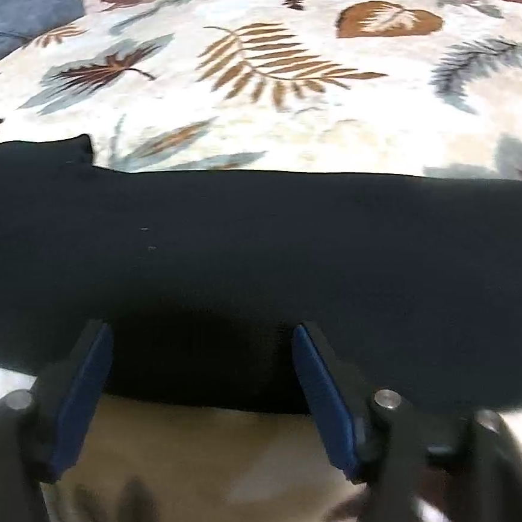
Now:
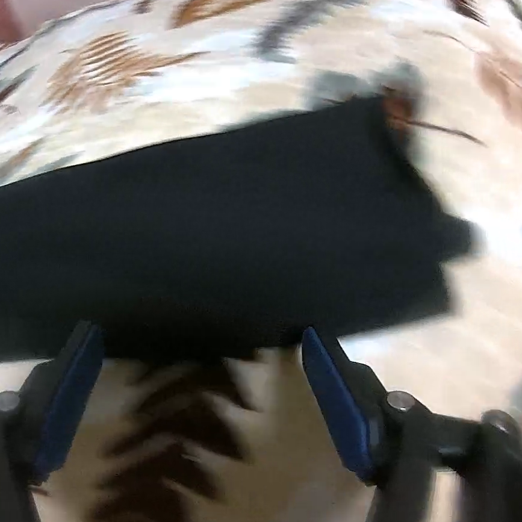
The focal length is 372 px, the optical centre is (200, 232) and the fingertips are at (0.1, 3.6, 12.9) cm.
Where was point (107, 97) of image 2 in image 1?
[283, 95]
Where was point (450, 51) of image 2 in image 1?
out of view
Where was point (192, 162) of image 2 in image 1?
[415, 203]
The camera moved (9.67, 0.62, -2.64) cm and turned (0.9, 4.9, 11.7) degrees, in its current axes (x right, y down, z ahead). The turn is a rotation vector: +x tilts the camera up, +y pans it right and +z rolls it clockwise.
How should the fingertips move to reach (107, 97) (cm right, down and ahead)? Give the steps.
In image 1: (283, 95)
Lens distortion: too large to triangulate
Depth ≈ 28.6 cm
Right of the camera ≈ -7.7 cm
Down from the camera ≈ -11.1 cm
From the fingertips = (right, down, depth) - fingertips = (-7.7, -11.1, 28.6) - (0.1, 3.6, 12.9) = (-7.8, -14.7, 15.7) cm
Is that point where the fingertips would close? no
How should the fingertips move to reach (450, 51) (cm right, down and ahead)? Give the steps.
In image 1: out of view, so can't triangulate
Depth ≈ 20.9 cm
Right of the camera ≈ 18.8 cm
Down from the camera ≈ -13.6 cm
From the fingertips = (right, down, depth) - fingertips = (18.8, -13.6, 20.9) - (0.1, 3.6, 12.9) = (18.7, -17.2, 8.0) cm
Is that point where the fingertips would close? no
